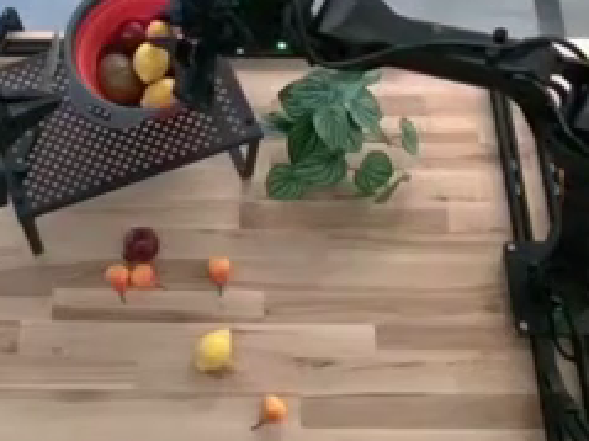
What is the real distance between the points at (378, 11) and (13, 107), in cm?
36.4
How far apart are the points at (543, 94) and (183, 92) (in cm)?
35.8
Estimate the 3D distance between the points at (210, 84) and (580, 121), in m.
0.377
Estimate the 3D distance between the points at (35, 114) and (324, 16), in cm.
30.0
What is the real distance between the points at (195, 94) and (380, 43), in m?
0.213
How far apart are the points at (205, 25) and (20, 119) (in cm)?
21.5
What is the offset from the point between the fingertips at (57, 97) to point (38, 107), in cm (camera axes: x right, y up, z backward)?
-1.6, -1.1, 1.8
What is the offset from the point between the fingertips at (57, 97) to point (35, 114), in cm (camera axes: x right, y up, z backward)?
-2.0, -1.8, 1.2
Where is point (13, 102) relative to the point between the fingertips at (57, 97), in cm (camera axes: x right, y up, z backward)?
-4.1, -0.6, 1.4
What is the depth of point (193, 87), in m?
0.860
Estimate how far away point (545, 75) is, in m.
0.691
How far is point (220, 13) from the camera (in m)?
0.839
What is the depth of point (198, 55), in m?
0.882
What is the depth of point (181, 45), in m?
0.885
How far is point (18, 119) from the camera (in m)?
0.757
